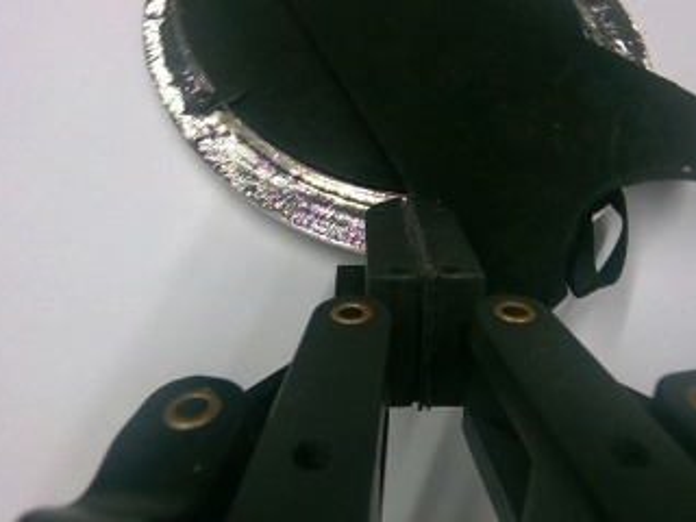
Check whether the spot at pixel (18, 57) lies at a greater depth than the black cloth @ (525, 142).
(A) No
(B) Yes
B
How far away does the spot at pixel (85, 394) sit from the point where this was shot?
(A) 23 cm
(B) 16 cm
(C) 12 cm
C
How far is the spot at pixel (634, 70) from where the picture was taken?
(A) 11 cm
(B) 29 cm
(C) 18 cm
(D) 7 cm
A
Please report the distance between the lens and the spot at pixel (525, 344).
(A) 7 cm
(B) 4 cm
A
Which sits closer to the camera, the spot at pixel (494, 405) or the spot at pixel (514, 185), in this frame?
(A) the spot at pixel (494, 405)
(B) the spot at pixel (514, 185)
A
If I drew a straight line from the spot at pixel (494, 405) to the black cloth @ (525, 142), how long would it be?
(A) 3 cm
(B) 6 cm
B
Checking: how far is the spot at pixel (257, 183) from my camera right now?
(A) 8 cm
(B) 23 cm
(C) 12 cm
(D) 16 cm
C
